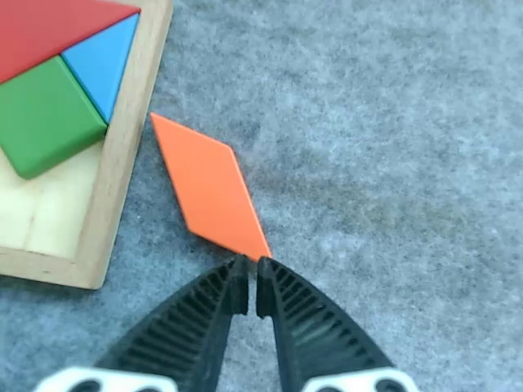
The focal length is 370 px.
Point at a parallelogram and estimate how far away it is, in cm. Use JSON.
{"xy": [211, 186], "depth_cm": 13.5}
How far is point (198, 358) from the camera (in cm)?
8.1
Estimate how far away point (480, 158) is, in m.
0.159
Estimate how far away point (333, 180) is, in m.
0.151
